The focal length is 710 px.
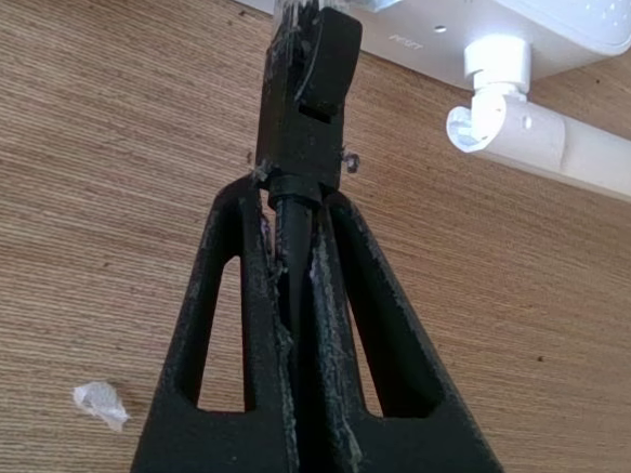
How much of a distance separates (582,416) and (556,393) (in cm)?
1.4

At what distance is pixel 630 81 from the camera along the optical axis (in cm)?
25.5

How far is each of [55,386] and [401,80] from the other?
11.1 cm

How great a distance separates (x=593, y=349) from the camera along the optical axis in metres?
0.219

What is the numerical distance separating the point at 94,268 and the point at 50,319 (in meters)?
0.012

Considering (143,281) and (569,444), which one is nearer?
(143,281)

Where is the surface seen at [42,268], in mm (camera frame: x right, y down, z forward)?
(-47, 6, 114)

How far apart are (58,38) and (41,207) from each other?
3.1 centimetres

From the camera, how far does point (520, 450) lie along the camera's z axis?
0.191 metres

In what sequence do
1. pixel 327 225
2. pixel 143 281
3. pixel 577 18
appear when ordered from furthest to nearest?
pixel 577 18, pixel 143 281, pixel 327 225

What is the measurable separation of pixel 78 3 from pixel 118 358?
6.5 centimetres

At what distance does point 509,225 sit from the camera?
200mm

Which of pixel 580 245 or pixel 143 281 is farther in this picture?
pixel 580 245

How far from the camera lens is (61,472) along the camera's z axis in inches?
4.41

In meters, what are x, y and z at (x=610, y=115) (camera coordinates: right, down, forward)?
(0.095, -0.040, 0.243)

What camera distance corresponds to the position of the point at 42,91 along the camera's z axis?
0.383ft

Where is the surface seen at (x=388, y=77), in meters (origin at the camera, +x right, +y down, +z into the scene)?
(0.017, -0.039, 0.174)

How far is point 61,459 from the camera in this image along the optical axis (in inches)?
4.42

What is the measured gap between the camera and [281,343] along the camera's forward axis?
0.091 metres

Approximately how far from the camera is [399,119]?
0.175m

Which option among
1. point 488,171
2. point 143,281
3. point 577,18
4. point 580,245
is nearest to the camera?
point 143,281

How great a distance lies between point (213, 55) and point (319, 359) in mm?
77
